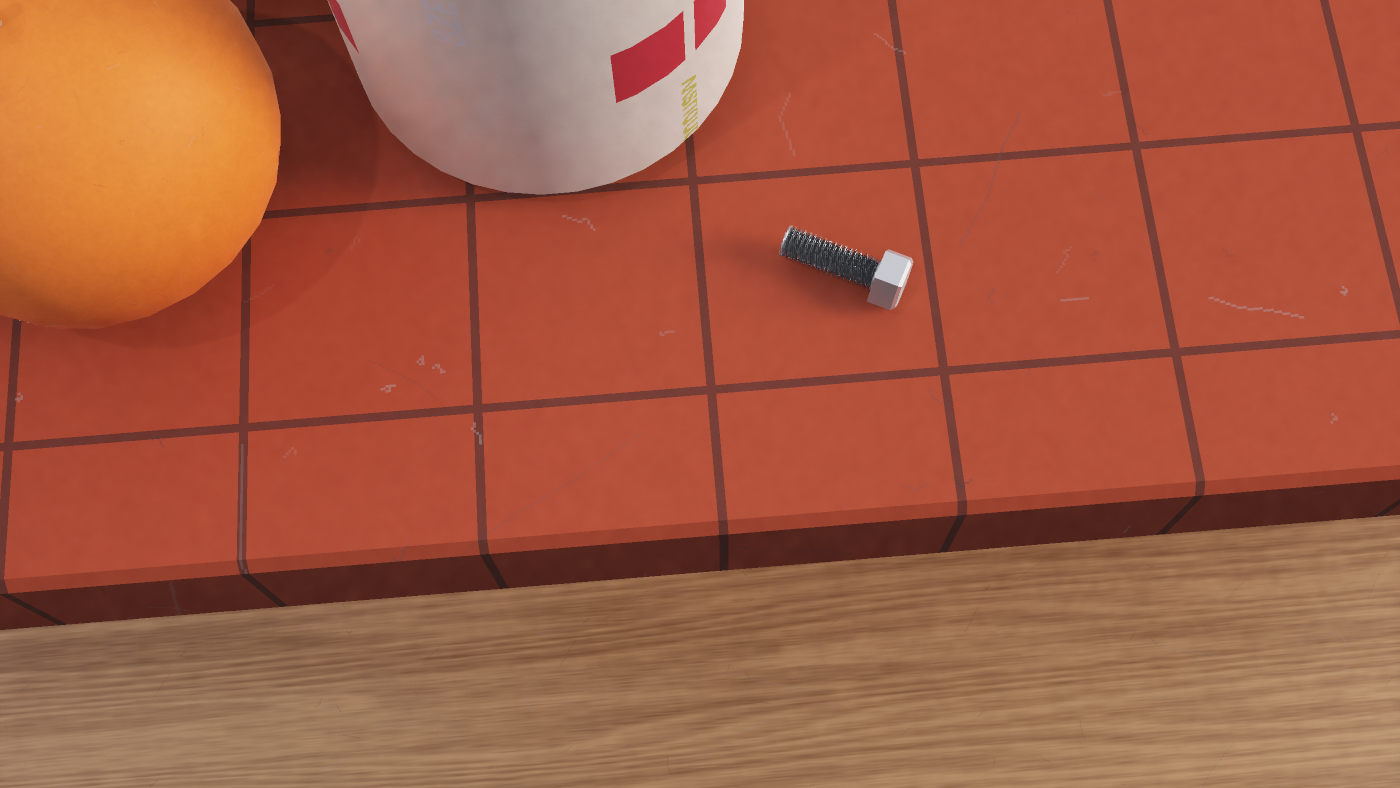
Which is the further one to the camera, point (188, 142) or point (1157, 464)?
point (1157, 464)

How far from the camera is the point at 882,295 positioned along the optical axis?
278 mm

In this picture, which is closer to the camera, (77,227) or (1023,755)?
(77,227)

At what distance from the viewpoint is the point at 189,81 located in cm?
24.4

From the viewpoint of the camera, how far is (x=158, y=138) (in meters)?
0.24

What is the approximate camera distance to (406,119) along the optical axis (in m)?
0.28

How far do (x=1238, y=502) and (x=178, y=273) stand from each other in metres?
0.18

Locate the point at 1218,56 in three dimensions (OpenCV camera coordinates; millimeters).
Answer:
(97, -63, 301)

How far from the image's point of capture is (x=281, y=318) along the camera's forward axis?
0.937 ft

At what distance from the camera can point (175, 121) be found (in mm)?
242

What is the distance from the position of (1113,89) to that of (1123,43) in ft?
0.03

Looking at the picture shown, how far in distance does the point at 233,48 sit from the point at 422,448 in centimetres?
7.3

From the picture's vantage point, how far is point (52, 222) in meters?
0.24

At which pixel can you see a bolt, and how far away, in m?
(851, 265), 0.280 m

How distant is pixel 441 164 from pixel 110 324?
0.205 ft

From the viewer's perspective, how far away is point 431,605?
89.9 centimetres

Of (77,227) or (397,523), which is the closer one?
(77,227)

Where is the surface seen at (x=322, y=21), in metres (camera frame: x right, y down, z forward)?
(-0.072, -0.071, 0.306)
